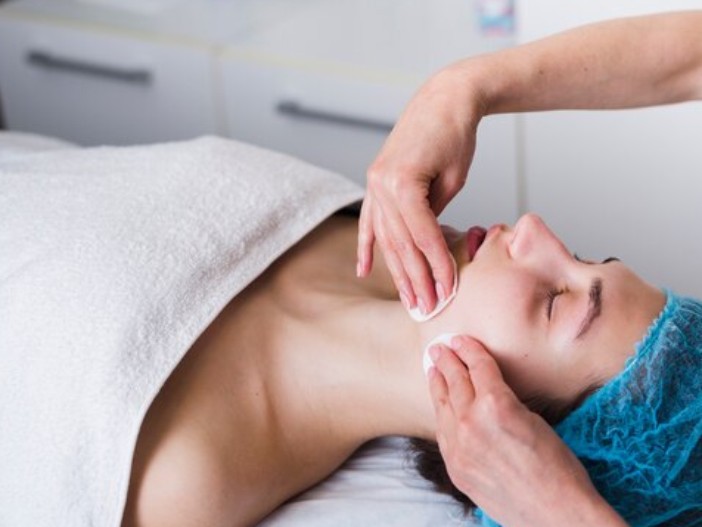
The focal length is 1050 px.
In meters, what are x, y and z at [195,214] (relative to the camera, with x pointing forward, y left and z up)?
(1.33, 0.20, 0.06)

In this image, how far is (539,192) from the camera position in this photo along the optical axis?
1.96 m

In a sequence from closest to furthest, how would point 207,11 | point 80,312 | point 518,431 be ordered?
point 518,431, point 80,312, point 207,11

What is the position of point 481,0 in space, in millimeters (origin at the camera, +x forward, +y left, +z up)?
(2021, -251, 504)

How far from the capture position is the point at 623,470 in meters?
1.10

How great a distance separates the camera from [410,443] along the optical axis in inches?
52.2

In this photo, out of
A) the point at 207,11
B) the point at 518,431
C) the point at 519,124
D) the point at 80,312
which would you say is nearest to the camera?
the point at 518,431

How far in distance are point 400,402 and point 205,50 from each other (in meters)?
1.13

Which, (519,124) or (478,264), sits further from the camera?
(519,124)

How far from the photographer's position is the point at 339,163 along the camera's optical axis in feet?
7.00

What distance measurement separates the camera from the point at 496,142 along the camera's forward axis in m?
1.93

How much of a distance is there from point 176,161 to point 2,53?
1.24 meters

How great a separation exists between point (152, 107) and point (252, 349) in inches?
45.8

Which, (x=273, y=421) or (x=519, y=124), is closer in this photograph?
(x=273, y=421)

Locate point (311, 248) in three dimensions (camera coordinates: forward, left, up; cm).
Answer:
(144, 5, 2)

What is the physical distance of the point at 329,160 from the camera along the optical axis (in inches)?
84.4

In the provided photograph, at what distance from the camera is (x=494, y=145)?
1.93 metres

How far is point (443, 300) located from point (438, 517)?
269mm

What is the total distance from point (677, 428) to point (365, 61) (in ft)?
3.68

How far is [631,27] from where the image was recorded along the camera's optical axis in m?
1.35

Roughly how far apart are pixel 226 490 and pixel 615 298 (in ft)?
1.58

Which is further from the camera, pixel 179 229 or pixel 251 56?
pixel 251 56

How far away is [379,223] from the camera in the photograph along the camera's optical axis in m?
1.15
